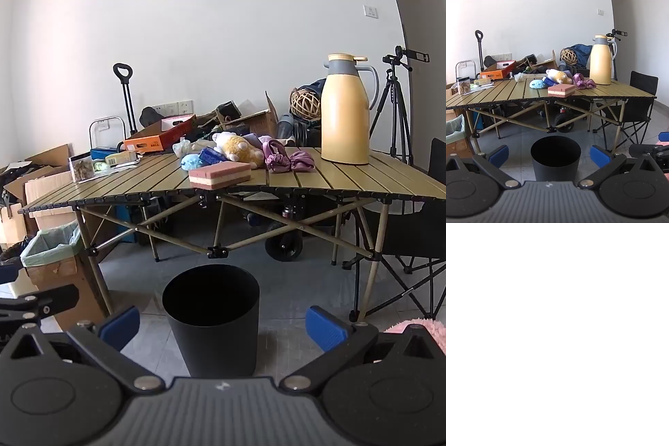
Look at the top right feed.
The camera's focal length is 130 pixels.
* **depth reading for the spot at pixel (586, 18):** 1.331 m
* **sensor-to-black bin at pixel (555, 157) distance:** 0.666 m
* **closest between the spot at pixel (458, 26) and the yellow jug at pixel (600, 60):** the yellow jug at pixel (600, 60)
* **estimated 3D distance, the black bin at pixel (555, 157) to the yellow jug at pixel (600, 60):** 0.613 m
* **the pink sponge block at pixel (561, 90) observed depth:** 0.441 m
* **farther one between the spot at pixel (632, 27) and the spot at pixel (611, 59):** the spot at pixel (632, 27)
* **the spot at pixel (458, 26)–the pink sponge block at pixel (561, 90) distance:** 1.690 m
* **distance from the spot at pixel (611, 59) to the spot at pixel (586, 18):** 1.111 m
